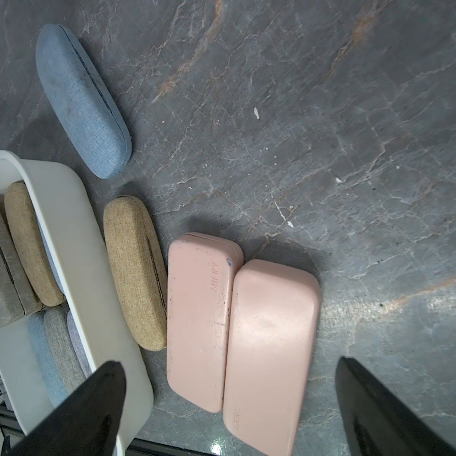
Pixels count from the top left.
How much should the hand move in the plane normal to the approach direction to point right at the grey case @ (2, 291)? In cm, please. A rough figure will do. Left 30 centimetres / down 13 centimetres
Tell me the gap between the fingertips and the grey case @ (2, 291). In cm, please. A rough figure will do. Roughly 38 centimetres
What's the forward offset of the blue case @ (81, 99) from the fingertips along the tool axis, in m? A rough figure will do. Roughly 0.21 metres
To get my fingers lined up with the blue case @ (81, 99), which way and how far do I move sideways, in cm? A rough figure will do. Left 15 centimetres
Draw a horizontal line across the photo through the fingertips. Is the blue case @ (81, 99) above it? Yes
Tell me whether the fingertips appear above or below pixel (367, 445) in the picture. Above
